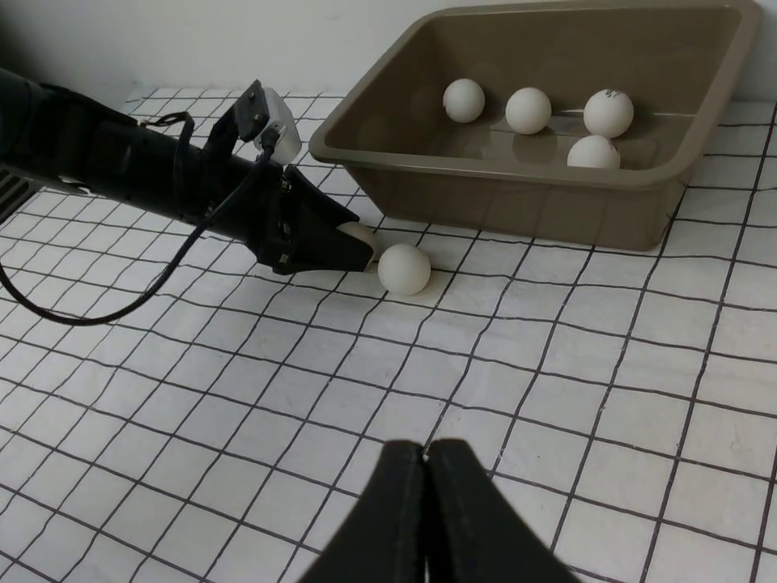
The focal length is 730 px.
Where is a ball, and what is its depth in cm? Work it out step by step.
Location: (528, 108)
Edge pixels: (507, 121), (549, 100)
Size in pixels = √((549 − 507)² + (121 − 100)²) = 47 px
Physical size ≈ 4.2 cm
Distance = focal length × physical size / size in pixels = 730 × 4.2 / 47 = 65.2 cm
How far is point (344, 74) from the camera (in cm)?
86.9
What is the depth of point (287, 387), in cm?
55.8
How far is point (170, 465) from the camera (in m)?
0.537
